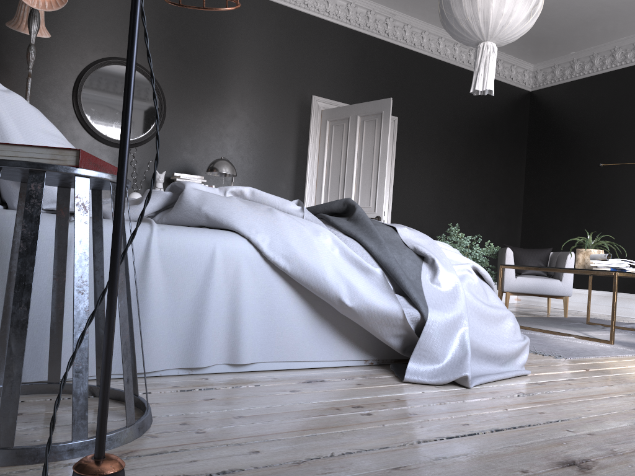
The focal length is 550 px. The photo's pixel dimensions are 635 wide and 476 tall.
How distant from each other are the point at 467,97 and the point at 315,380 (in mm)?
7135

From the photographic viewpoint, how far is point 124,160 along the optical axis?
732 mm

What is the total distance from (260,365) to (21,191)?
1149 mm

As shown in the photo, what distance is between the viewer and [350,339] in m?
2.55

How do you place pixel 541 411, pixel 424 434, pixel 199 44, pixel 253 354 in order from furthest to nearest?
pixel 199 44, pixel 253 354, pixel 541 411, pixel 424 434

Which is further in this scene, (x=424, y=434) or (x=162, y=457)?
(x=424, y=434)

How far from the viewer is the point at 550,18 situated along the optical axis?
24.0 ft

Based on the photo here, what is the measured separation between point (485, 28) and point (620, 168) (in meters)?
4.82

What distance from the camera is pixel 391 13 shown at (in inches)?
292

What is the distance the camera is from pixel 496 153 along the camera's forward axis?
874 centimetres

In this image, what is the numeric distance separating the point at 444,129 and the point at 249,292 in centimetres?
653

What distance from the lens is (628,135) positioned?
7.71m

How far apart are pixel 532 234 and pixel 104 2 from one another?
22.8 ft

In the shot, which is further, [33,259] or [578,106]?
[578,106]

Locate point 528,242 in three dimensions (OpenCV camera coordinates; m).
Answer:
(3.44, -0.11, 8.97)

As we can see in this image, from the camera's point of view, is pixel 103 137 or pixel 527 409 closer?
pixel 527 409

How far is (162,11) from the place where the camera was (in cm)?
588

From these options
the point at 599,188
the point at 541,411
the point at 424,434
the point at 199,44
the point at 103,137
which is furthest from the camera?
the point at 599,188

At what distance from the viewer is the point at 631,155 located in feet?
25.1

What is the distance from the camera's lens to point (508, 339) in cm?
271

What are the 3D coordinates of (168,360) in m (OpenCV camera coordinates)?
(-0.57, 0.43, 2.10)

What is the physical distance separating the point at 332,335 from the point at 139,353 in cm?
86

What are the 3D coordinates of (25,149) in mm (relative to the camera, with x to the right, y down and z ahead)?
(-705, -240, 1325)
